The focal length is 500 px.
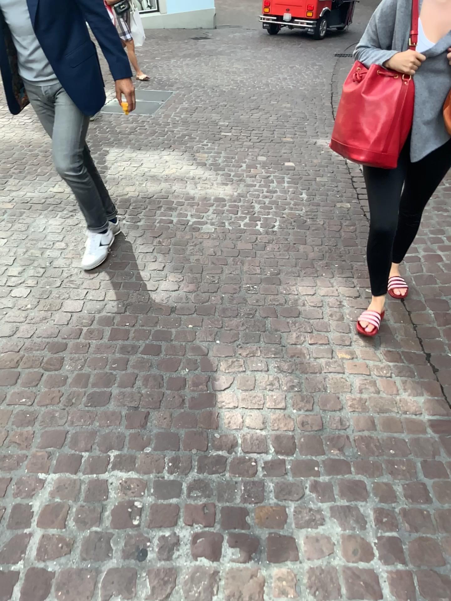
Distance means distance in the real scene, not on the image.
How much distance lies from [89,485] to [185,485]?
314mm

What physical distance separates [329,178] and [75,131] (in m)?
2.22

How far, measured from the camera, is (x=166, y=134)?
4.96 m

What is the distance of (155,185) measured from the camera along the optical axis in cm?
383

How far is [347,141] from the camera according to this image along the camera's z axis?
191 cm

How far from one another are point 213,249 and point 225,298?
1.76ft

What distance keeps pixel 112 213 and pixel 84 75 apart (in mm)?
865

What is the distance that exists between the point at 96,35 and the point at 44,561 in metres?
2.13

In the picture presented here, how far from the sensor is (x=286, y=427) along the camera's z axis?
1856 mm

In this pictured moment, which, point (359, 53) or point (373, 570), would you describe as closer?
point (373, 570)

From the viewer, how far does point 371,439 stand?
1816mm

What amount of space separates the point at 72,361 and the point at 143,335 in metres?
0.33

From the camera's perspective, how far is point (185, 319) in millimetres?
2404

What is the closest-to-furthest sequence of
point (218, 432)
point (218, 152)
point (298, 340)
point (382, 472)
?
point (382, 472) < point (218, 432) < point (298, 340) < point (218, 152)

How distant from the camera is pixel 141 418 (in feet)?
6.17

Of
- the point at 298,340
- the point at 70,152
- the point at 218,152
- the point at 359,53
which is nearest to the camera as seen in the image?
the point at 359,53

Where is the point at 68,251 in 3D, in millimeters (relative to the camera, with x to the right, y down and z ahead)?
(-924, -253, 2947)

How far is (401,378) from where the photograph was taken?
2092 millimetres

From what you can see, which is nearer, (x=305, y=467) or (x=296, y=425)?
(x=305, y=467)

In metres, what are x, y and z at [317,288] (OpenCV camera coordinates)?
(0.49, -0.03, 2.66)

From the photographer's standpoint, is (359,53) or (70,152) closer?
(359,53)

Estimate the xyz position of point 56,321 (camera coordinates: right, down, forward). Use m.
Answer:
(-0.80, 0.13, 2.37)

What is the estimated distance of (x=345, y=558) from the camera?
1.45 metres
